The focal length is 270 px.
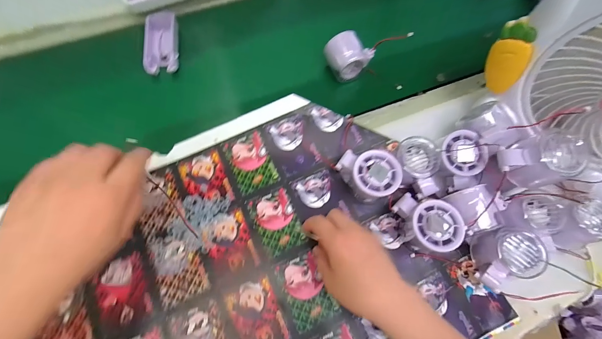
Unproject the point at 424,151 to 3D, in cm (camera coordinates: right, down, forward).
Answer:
(16.2, -2.3, 35.7)

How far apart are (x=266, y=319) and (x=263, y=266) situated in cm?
5.9

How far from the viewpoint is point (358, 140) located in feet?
1.308

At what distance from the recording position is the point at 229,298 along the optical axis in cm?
33.2

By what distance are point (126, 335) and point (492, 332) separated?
1.403 feet

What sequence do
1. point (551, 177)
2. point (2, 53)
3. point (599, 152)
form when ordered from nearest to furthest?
point (551, 177) → point (599, 152) → point (2, 53)

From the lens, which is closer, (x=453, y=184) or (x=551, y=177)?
(x=551, y=177)

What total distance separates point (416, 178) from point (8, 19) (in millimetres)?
917

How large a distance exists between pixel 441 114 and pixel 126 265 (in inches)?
18.93

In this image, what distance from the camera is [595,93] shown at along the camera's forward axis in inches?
11.97

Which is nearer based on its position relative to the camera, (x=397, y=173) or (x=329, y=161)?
(x=397, y=173)

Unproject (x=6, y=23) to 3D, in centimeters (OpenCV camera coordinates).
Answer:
(-66.4, -32.8, 61.1)

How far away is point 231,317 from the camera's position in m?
0.325

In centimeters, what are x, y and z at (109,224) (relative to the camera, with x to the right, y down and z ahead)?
(-15.2, 4.4, 21.5)

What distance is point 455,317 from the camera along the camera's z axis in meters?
0.330

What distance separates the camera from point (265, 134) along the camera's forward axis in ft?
1.298

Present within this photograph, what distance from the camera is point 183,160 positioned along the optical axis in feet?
1.263

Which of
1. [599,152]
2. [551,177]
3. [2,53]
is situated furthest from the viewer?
[2,53]

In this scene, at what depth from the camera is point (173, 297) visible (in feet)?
1.073

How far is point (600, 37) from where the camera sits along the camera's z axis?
29.7 centimetres

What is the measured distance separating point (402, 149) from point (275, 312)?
25.7 centimetres

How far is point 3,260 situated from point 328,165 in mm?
324

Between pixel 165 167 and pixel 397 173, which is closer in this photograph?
pixel 397 173
